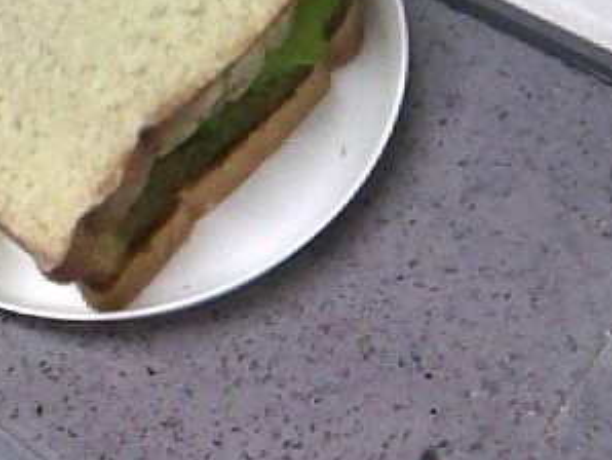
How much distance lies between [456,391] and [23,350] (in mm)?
128

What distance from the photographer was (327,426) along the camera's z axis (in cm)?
28.4

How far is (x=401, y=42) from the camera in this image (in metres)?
0.32

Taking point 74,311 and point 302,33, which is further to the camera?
point 302,33

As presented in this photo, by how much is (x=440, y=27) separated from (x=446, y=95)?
2.7 cm

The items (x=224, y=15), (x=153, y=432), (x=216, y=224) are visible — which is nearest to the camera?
(x=224, y=15)

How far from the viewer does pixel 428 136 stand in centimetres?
32.9

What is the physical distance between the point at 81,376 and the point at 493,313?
12.2cm

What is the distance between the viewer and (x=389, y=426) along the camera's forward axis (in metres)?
0.28

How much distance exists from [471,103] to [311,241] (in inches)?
2.78

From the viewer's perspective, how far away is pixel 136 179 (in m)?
0.25

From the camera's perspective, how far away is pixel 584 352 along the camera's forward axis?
29.3 centimetres

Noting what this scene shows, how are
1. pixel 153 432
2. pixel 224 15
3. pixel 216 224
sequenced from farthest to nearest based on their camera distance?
pixel 216 224 → pixel 153 432 → pixel 224 15

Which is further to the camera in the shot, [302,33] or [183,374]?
[302,33]

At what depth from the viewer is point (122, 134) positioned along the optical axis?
249 mm

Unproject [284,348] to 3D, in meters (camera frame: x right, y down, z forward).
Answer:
(-0.006, 0.035, 0.295)

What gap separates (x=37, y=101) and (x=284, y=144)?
0.301 ft

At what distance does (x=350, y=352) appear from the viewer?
0.966 feet

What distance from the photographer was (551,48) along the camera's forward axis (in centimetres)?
33.9

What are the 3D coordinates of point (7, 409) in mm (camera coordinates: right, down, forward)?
(-88, 53, 288)

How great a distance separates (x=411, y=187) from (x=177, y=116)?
9.2 cm

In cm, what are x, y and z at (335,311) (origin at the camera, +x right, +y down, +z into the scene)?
(0.9, 2.4, 30.0)

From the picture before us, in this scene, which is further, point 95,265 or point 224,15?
point 95,265
